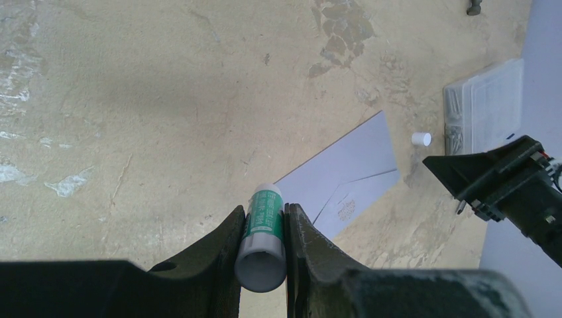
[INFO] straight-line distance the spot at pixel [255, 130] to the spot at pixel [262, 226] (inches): 7
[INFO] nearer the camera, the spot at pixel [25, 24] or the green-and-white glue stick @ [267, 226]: green-and-white glue stick @ [267, 226]
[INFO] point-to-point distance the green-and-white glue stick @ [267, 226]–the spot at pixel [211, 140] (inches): 6
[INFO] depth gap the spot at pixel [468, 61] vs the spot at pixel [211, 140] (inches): 9
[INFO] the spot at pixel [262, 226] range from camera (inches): 5
